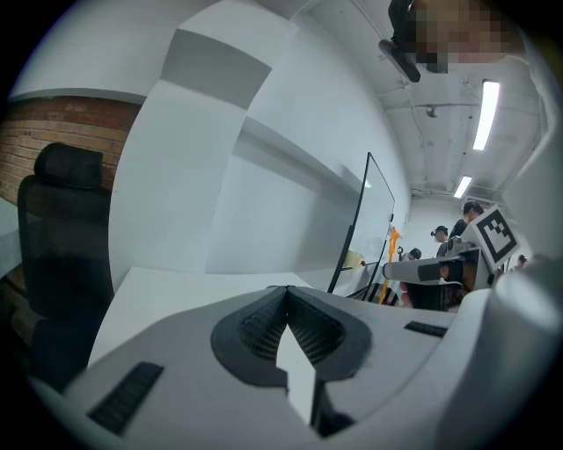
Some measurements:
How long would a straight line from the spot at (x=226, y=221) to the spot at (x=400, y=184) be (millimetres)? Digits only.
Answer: 3308
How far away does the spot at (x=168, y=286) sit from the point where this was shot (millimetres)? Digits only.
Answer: 336
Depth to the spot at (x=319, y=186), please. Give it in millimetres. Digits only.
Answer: 1021
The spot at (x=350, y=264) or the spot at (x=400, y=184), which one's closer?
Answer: spot at (x=350, y=264)
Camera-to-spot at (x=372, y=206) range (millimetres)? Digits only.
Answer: 987
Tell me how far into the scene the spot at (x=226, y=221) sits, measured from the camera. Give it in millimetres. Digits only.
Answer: 686
